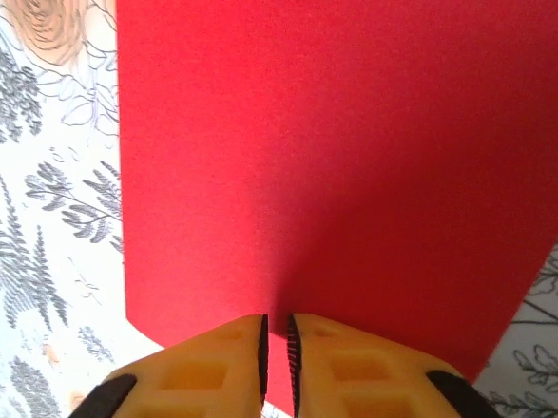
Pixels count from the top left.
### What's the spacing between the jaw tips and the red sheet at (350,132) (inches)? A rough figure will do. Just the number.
2

